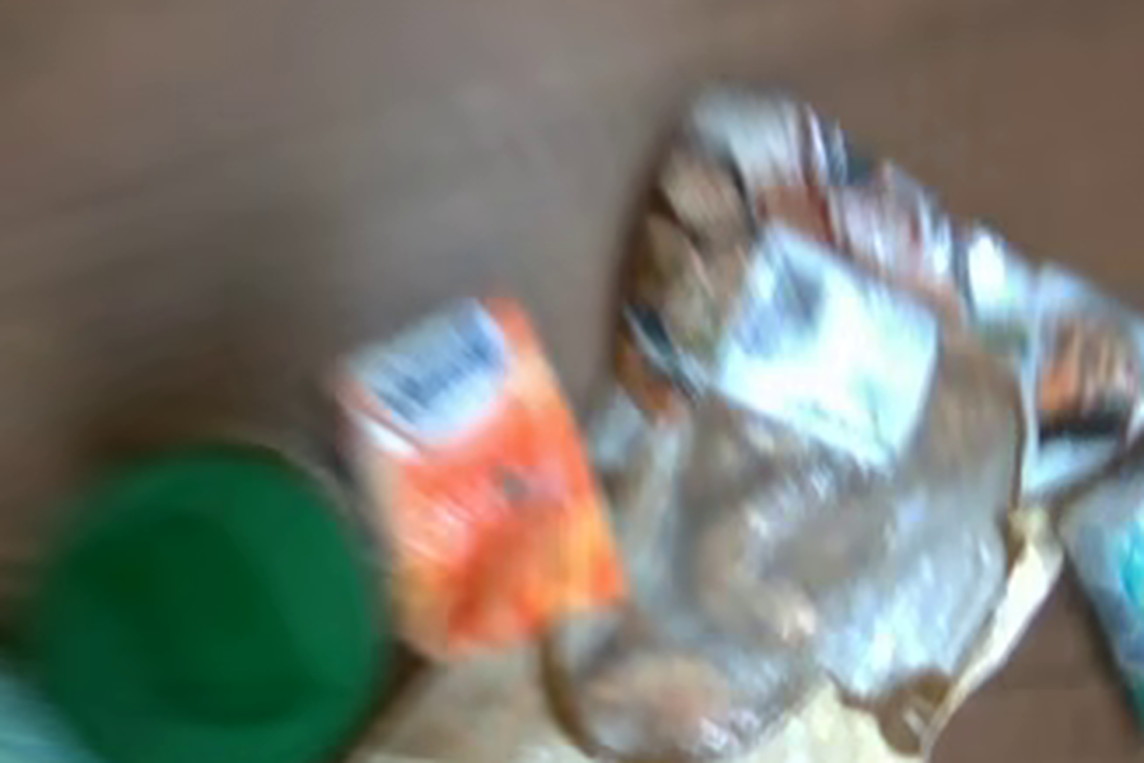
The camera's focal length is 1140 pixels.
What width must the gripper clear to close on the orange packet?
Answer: approximately 5.0 cm
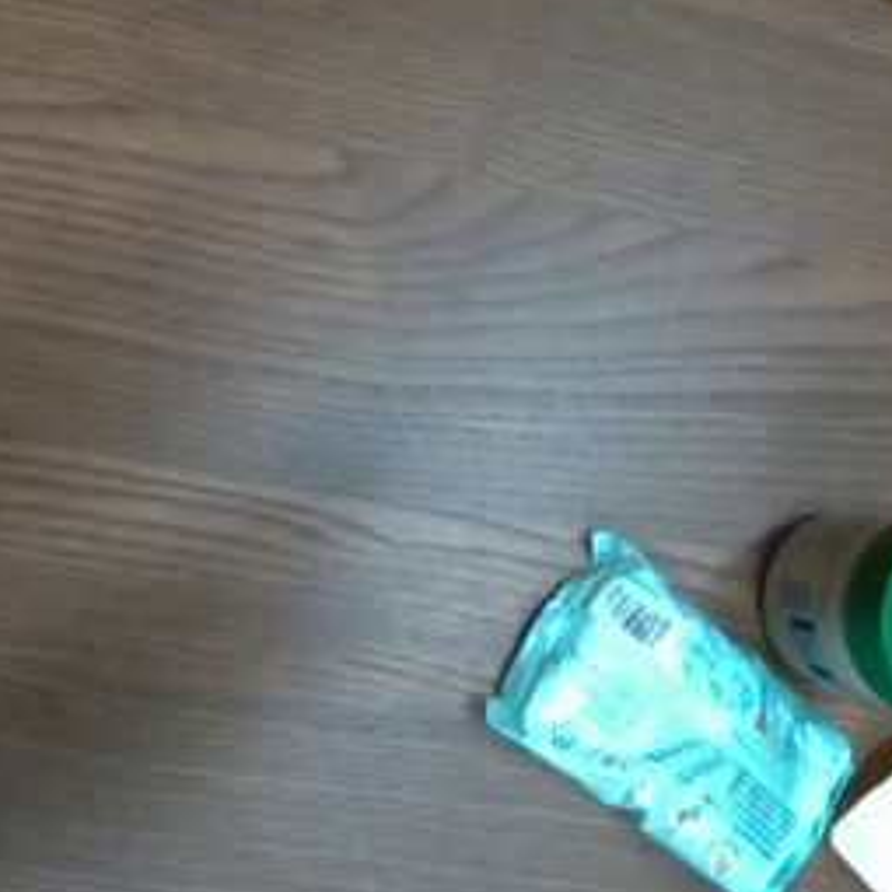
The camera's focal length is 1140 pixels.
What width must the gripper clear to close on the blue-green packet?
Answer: approximately 6.8 cm
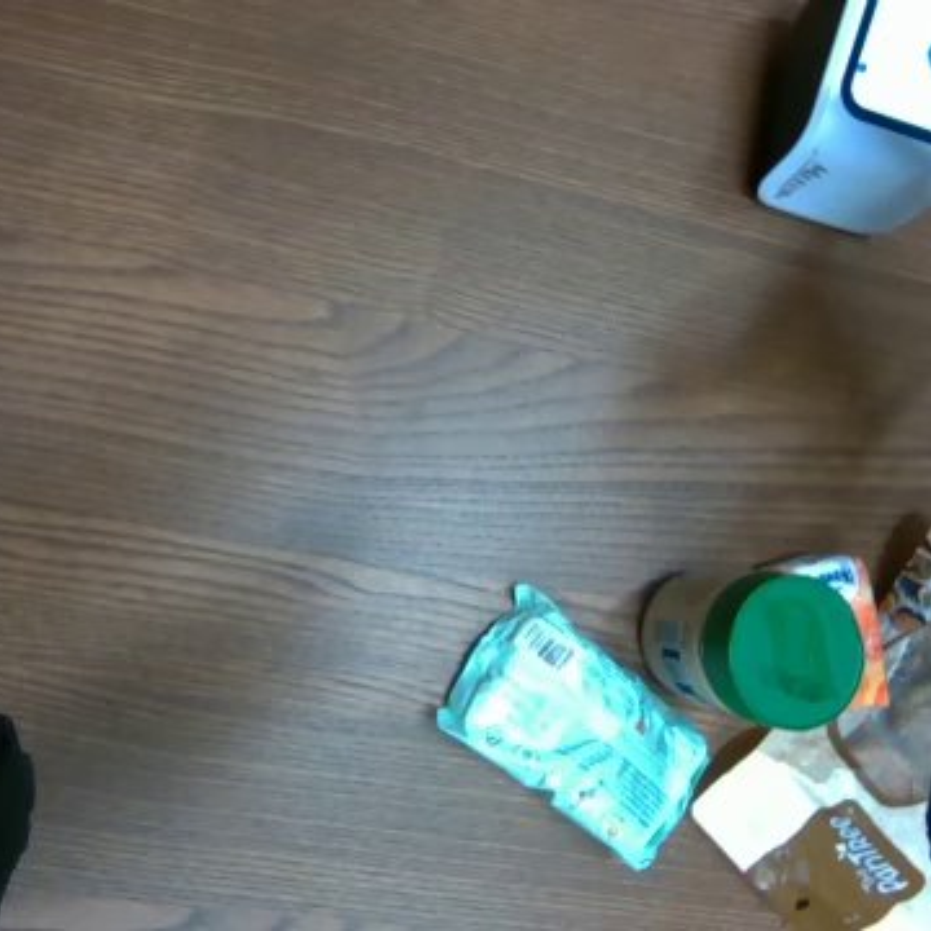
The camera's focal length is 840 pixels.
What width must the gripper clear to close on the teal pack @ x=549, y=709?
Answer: approximately 6.7 cm
